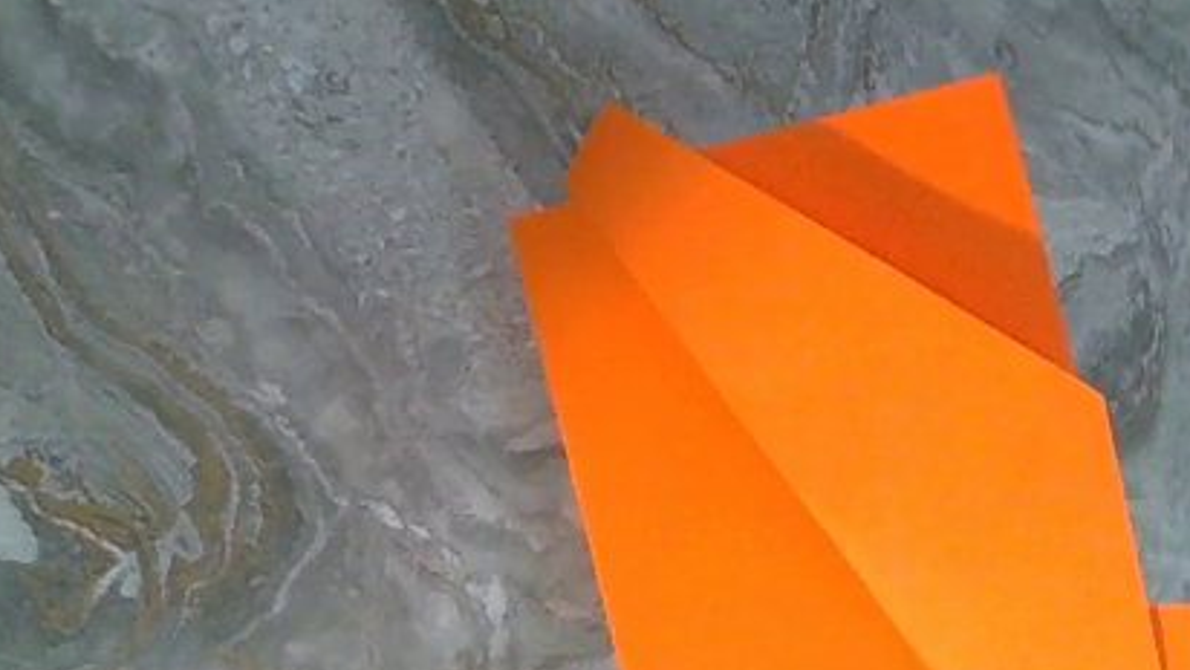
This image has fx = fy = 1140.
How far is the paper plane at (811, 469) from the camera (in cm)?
20.5
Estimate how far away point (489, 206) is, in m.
0.256
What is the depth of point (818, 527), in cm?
19.4
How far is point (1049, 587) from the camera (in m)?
0.190
